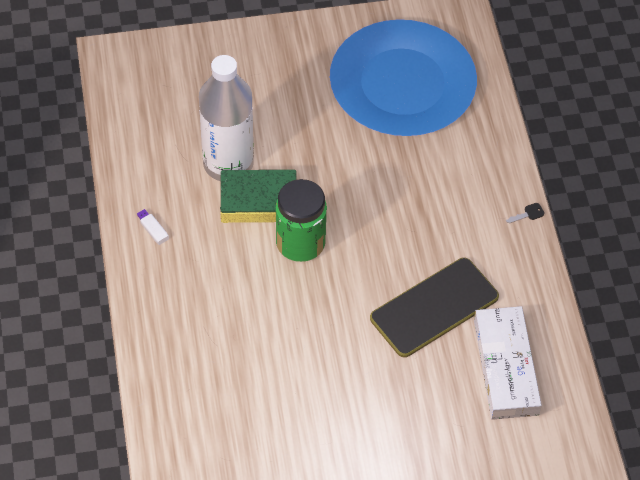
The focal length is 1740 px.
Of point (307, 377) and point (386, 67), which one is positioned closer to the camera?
point (307, 377)

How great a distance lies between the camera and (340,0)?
348.0 centimetres

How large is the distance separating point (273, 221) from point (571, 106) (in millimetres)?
1310

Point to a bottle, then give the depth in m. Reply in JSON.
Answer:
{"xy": [226, 119], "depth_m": 2.100}

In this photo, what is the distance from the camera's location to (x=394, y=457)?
200.8cm

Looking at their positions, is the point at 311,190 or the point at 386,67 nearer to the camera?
the point at 311,190

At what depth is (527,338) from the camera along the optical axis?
206.7 cm

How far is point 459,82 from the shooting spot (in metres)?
2.293

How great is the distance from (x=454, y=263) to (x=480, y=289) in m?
0.048

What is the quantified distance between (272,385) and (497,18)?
1.588 meters

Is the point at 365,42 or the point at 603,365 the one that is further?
the point at 603,365

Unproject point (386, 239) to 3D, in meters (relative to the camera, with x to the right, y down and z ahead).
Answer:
(0.083, -0.001, 2.170)

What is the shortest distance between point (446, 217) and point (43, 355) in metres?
1.082

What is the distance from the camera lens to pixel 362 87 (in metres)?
2.294

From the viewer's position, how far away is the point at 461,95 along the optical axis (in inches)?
89.75

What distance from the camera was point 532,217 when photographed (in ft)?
7.180

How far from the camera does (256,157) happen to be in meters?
2.234

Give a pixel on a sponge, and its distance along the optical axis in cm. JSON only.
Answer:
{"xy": [251, 194], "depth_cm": 216.7}

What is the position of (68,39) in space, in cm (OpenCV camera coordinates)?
(-49.4, -39.3, 341.3)
